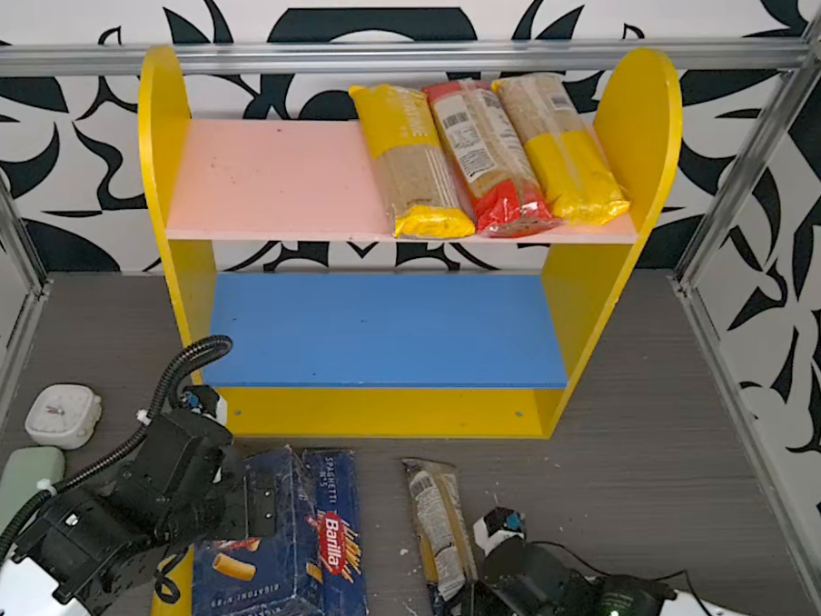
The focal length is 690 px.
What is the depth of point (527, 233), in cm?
69.6
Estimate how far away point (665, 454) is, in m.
1.012
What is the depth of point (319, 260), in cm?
126.2
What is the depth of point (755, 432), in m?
1.084
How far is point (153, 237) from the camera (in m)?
0.715
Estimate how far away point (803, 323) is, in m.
0.977
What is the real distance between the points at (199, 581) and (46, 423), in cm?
36.5
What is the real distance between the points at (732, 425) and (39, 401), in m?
1.061
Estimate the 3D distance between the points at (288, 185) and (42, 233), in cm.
64.0
